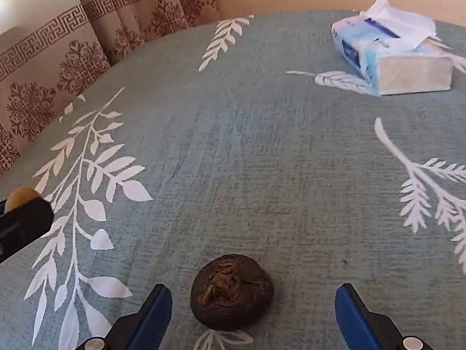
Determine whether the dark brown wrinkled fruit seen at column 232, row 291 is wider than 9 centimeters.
No

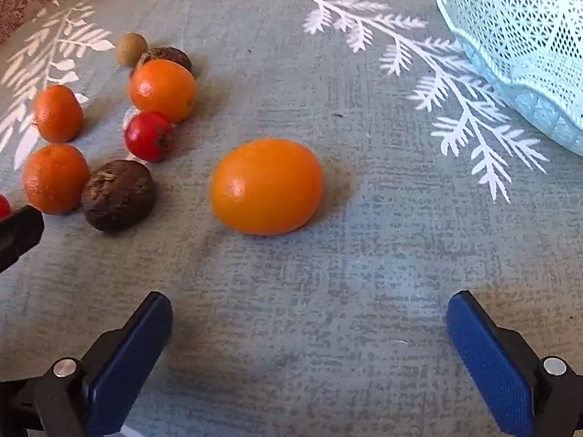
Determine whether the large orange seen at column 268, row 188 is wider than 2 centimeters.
Yes

